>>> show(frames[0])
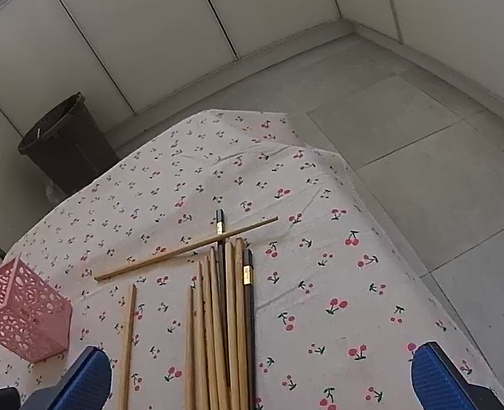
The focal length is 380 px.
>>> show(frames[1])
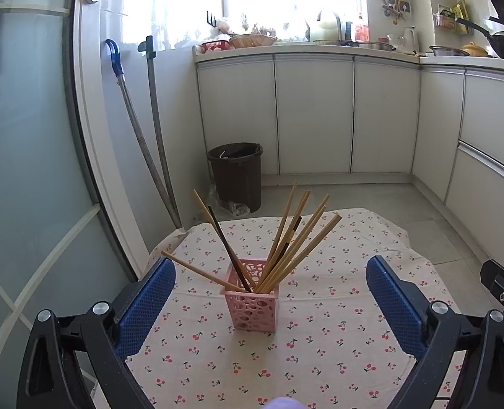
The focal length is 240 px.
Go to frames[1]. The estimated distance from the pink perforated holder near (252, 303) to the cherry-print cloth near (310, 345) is 12 centimeters.
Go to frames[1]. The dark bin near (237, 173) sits 102 centimeters from the camera.
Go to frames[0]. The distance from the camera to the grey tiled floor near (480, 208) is 58 centimeters.
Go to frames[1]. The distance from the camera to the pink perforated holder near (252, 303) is 30 centimeters.
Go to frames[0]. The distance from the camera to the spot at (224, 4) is 111 centimeters.
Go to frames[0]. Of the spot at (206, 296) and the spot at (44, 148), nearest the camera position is the spot at (206, 296).
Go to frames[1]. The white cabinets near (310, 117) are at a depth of 112 centimeters.
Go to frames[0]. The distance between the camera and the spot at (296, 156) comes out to 44 centimeters.
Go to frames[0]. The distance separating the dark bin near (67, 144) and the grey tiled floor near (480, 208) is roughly 103 centimeters.
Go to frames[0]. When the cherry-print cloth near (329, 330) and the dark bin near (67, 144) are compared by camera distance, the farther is the dark bin.
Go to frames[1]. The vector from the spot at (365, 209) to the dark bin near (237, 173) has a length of 59 centimeters.
